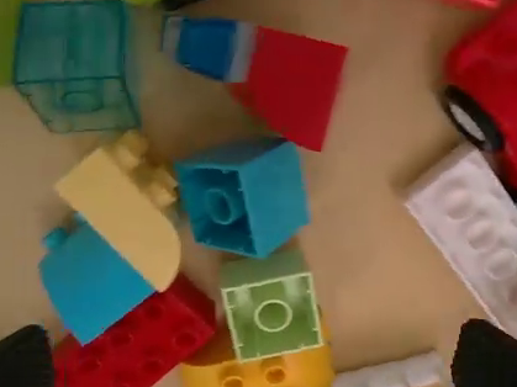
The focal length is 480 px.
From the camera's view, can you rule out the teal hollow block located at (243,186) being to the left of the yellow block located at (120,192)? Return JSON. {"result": "yes"}
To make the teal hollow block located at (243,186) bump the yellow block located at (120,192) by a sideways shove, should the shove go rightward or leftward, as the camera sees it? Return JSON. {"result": "leftward"}
